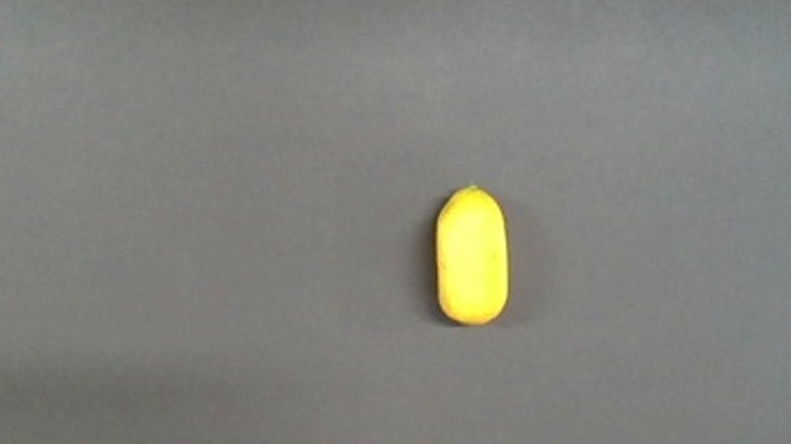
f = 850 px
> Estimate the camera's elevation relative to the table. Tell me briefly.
It's 56.9cm up.
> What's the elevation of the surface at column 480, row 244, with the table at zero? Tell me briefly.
It's 4.9cm up.
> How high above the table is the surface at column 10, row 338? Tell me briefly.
It's 0.0cm up.
